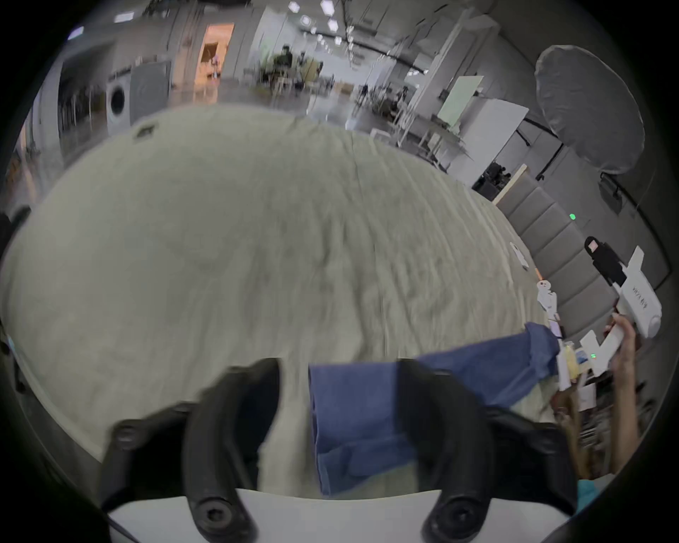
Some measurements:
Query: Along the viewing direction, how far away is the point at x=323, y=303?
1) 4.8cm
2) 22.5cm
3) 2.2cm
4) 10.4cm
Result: 2
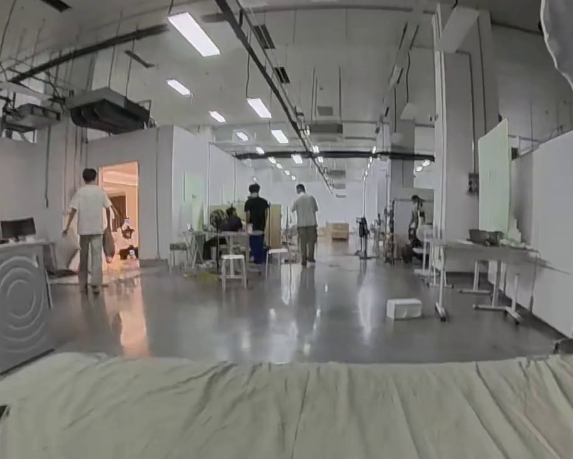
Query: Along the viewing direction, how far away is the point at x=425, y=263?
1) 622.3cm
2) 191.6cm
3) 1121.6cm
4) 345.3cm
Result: 1
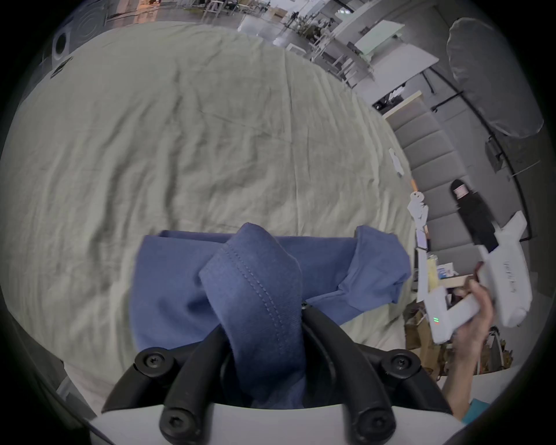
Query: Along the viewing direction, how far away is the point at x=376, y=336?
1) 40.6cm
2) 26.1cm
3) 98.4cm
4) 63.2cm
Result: 2
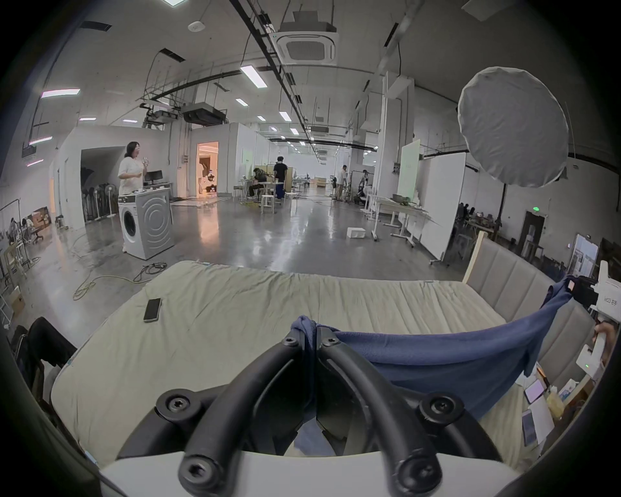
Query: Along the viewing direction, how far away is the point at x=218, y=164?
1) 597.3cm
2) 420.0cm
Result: 1
